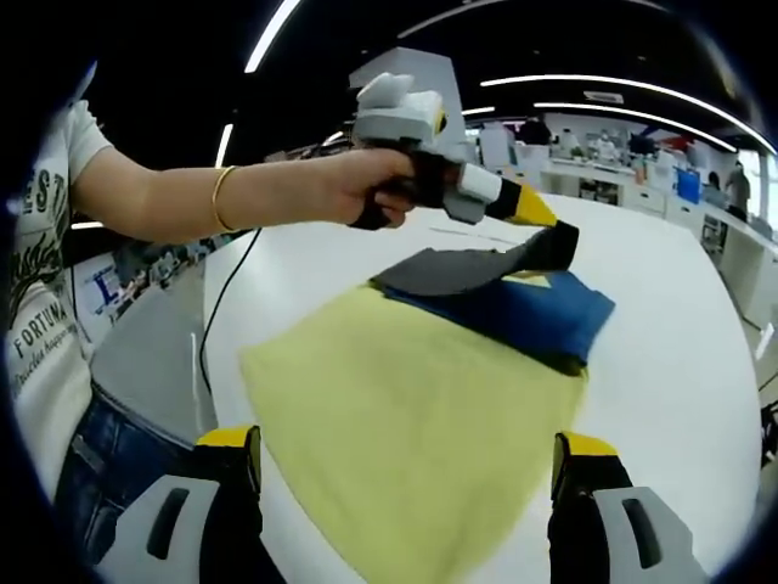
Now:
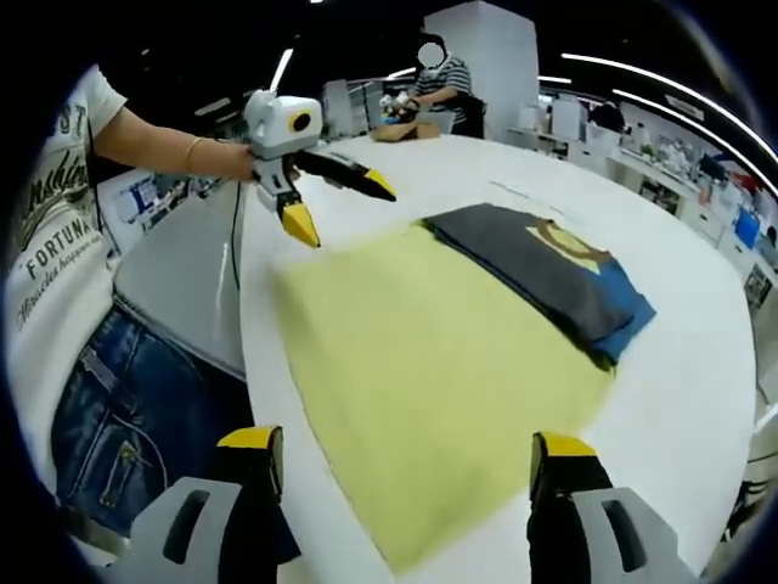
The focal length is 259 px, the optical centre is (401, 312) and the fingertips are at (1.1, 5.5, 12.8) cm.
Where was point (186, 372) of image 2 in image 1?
[168, 459]
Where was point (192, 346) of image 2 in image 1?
[170, 434]
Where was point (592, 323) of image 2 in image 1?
[551, 334]
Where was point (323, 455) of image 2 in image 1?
[312, 521]
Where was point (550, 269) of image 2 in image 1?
[499, 296]
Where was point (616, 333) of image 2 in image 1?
[579, 337]
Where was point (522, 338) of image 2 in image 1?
[482, 370]
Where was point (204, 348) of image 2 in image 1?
[183, 436]
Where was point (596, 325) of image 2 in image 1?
[555, 335]
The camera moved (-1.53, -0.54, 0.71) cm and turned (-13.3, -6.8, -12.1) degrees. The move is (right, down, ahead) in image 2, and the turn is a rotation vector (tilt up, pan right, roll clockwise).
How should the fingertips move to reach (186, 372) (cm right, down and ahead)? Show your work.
Same point in image 1: (168, 459)
Lens distortion: too large to triangulate
Depth ≈ 17.2 cm
Right of the camera ≈ -19.8 cm
Down from the camera ≈ 5.5 cm
From the fingertips = (right, down, depth) − fingertips = (-19.8, 5.5, 17.2) − (1.1, 5.5, 12.8) = (-20.9, 0.0, 4.4) cm
Is that point where the fingertips would close? no
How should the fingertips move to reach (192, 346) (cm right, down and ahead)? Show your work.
Same point in image 1: (170, 434)
Lens distortion: too large to triangulate
Depth ≈ 19.4 cm
Right of the camera ≈ -20.8 cm
Down from the camera ≈ 3.3 cm
From the fingertips = (right, down, depth) − fingertips = (-20.8, 3.3, 19.4) − (1.1, 5.5, 12.8) = (-21.9, -2.2, 6.6) cm
Is that point where the fingertips would close? no
